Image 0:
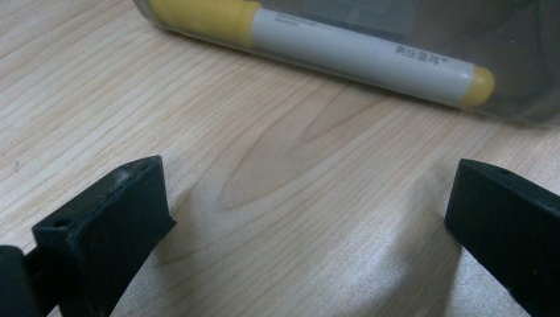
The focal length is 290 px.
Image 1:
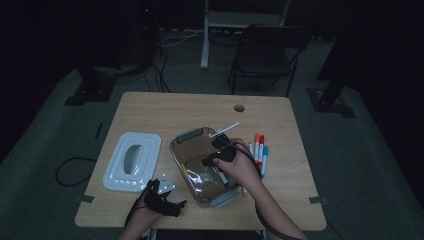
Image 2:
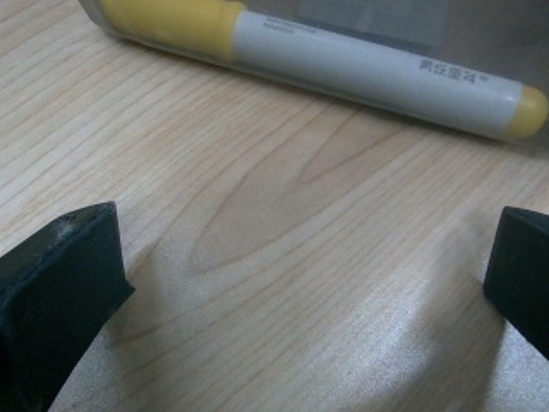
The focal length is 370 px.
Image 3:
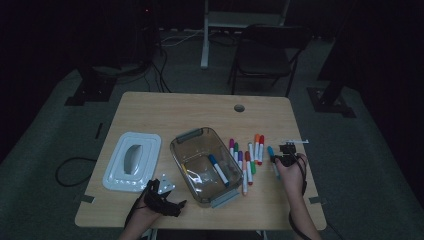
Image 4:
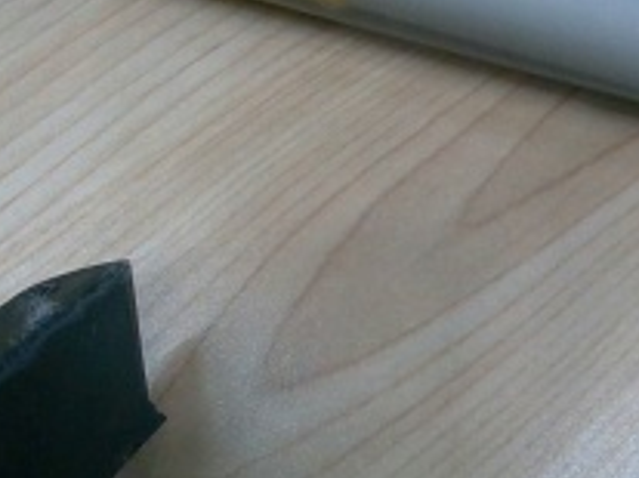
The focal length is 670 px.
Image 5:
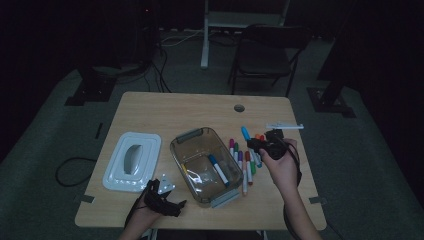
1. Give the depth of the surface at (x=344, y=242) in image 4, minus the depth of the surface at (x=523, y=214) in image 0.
1.8 in
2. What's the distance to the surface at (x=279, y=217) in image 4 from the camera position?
4.5 in
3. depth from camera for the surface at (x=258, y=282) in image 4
4.3 in
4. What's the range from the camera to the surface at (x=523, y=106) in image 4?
4.7 in
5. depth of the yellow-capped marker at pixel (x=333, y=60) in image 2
4.3 in
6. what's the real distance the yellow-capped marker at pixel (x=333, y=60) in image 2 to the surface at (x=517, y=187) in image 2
2.7 in
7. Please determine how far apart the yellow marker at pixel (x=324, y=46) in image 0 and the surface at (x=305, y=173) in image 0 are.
1.9 in
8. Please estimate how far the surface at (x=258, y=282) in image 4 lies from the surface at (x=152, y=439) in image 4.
1.1 in
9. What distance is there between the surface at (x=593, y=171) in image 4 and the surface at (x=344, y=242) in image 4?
1.8 in
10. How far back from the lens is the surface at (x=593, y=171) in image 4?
4.4 in
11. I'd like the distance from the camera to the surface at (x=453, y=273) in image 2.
4.0 in
